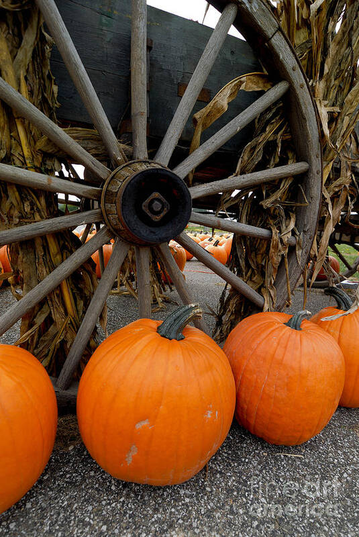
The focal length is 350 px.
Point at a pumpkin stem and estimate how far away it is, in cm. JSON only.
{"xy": [178, 321], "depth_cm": 74.0}
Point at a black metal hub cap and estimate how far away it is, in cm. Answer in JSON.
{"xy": [145, 203], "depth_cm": 81.5}
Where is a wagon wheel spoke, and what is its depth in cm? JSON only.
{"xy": [92, 313], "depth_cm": 87.1}
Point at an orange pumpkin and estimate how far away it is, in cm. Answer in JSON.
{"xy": [156, 400], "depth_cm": 64.9}
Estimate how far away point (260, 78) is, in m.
0.96
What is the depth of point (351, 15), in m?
0.98
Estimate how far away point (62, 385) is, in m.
0.87
